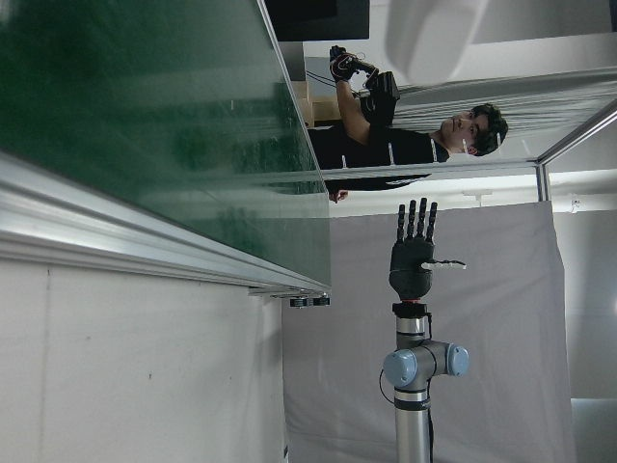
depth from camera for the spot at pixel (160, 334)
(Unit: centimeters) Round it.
Around 64 centimeters.
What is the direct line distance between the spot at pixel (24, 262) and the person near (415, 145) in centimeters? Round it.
Around 163 centimeters.
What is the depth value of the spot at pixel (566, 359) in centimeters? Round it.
Around 142 centimeters.
